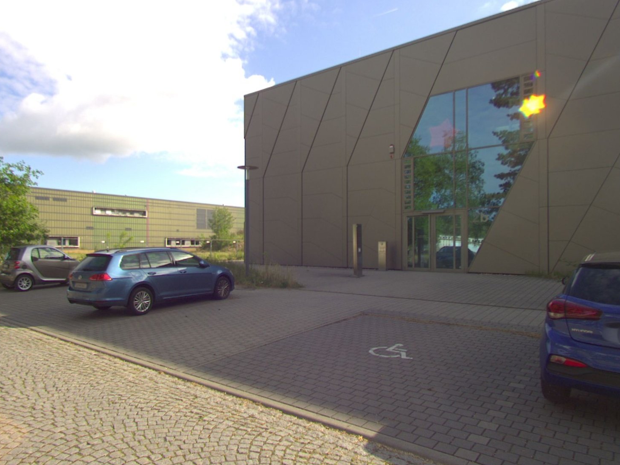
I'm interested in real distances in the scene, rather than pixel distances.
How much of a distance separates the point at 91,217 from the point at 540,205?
70.9m

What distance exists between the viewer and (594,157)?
1554 centimetres

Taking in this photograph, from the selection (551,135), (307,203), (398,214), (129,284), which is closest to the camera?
(129,284)

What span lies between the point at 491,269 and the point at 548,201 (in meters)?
3.05

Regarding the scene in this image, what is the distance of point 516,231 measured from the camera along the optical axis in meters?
16.8

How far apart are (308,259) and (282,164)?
529 cm

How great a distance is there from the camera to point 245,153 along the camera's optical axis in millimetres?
25089

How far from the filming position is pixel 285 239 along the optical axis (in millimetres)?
23064

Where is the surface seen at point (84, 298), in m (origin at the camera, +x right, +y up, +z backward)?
(-4.82, -1.37, -8.59)

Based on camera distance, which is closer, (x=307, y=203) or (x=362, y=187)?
(x=362, y=187)

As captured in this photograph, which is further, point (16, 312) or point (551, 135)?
point (551, 135)

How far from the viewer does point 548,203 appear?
16242 mm

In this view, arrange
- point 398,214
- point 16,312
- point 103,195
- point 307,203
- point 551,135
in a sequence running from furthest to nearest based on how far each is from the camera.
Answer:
point 103,195
point 307,203
point 398,214
point 551,135
point 16,312

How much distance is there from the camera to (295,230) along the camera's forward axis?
893 inches

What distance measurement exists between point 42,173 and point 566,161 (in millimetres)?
20497

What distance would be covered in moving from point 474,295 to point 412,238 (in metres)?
7.49

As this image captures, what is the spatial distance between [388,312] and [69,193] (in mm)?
71932

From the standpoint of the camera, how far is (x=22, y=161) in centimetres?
1634

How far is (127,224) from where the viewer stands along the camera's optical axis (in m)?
75.8

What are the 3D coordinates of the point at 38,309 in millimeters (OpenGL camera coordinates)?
(-6946, -1907, -10176)

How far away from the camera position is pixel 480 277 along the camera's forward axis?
53.2 ft

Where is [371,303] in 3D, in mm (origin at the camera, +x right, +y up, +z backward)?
(1459, -1662, -10326)

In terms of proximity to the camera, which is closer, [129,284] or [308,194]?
[129,284]
